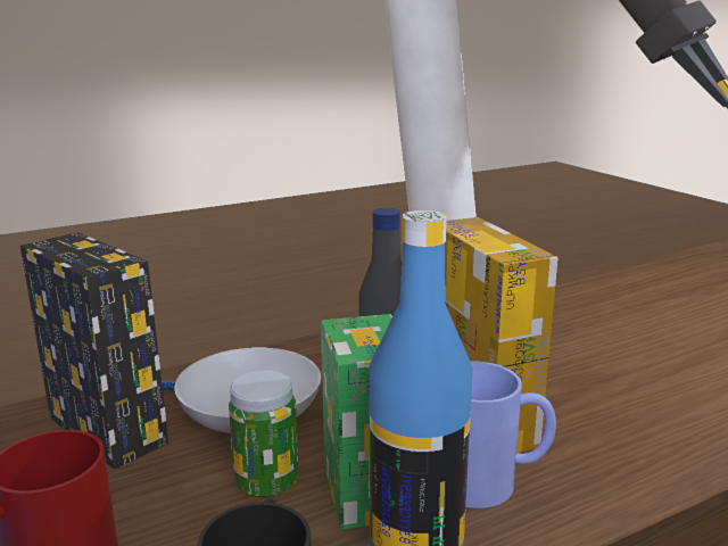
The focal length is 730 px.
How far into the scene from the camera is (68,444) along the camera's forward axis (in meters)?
0.606

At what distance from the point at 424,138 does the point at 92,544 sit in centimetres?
55.1

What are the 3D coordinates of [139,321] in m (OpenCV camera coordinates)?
(-0.219, 0.047, 0.710)

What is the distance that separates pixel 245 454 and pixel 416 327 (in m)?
0.256

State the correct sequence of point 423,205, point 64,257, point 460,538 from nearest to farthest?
point 460,538 < point 64,257 < point 423,205

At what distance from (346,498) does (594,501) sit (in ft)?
0.775

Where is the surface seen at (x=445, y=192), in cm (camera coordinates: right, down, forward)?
(9.8, -9.7, 87.6)

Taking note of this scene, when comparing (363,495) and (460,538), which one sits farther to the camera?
(363,495)

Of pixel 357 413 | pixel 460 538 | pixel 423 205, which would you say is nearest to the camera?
pixel 460 538

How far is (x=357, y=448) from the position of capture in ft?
2.028

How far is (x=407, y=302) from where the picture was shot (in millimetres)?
505

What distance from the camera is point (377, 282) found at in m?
0.778

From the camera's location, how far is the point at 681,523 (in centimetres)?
67.6

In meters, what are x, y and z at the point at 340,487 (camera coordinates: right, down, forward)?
(-0.020, 0.185, 0.628)

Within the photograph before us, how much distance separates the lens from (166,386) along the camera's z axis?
34.49 inches

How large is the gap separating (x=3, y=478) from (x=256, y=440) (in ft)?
0.674

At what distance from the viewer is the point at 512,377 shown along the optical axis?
0.682m

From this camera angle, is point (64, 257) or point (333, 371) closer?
point (333, 371)

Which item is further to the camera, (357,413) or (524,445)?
(524,445)

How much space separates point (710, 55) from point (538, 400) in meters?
0.427

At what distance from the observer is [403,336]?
506mm

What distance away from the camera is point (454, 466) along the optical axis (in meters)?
0.530

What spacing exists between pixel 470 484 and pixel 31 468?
14.89 inches
